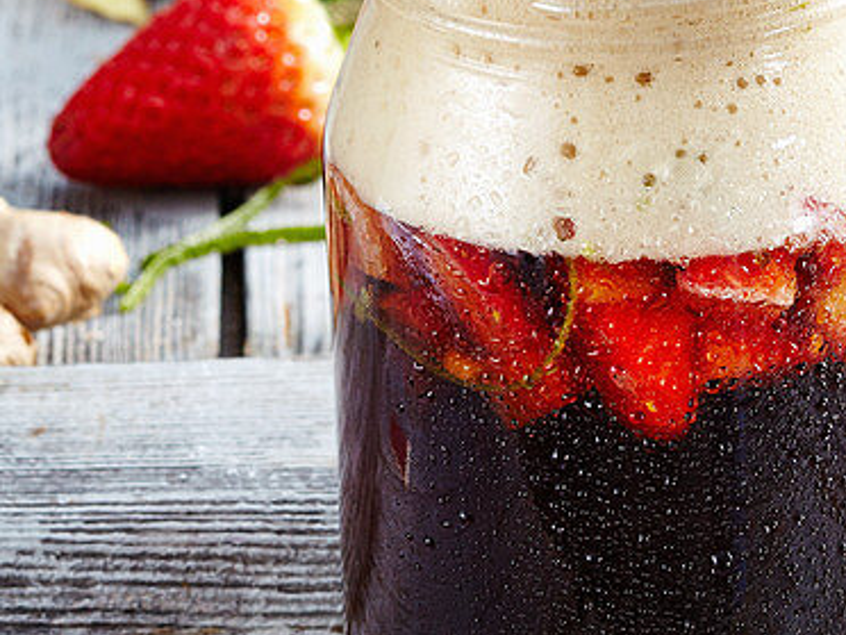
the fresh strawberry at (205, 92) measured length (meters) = 0.048
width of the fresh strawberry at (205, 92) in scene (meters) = 0.030
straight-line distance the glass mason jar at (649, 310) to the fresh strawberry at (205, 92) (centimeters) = 16.8
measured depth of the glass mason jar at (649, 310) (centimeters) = 57.4
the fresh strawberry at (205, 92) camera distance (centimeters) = 72.6
